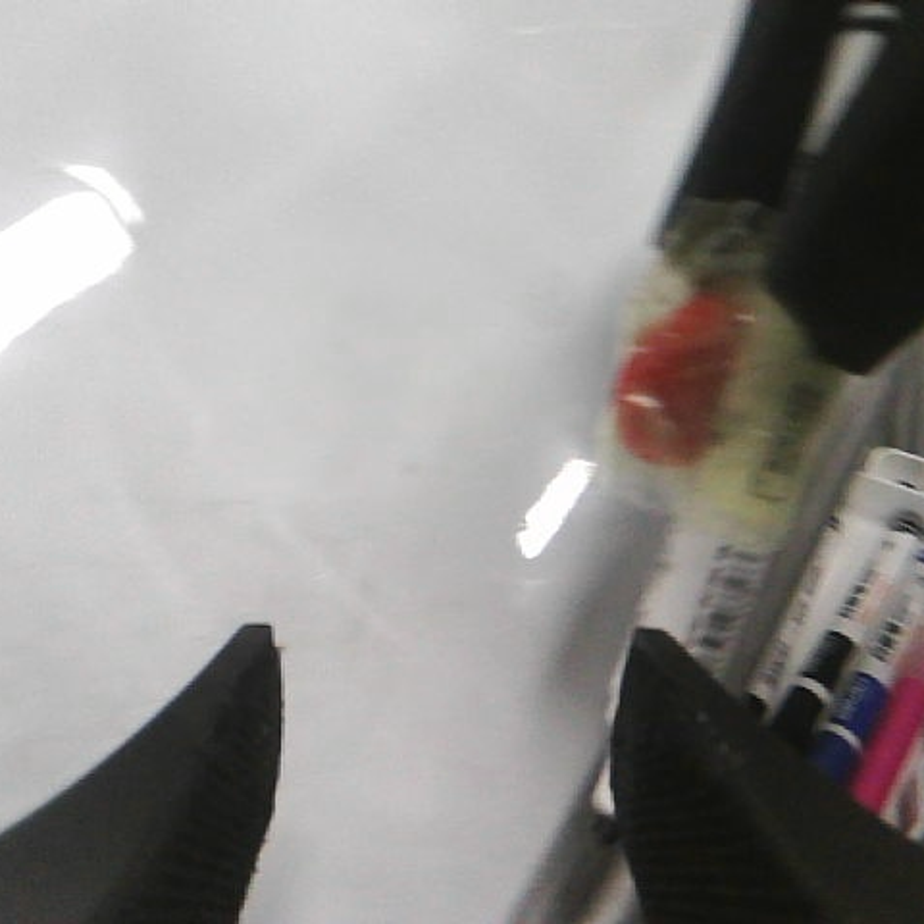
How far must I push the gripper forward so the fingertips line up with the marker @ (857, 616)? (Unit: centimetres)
27.0 cm forward.
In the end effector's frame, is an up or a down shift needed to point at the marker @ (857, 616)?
It's down.
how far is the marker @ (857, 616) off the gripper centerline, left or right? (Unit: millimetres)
My estimate is 186 mm to the right.
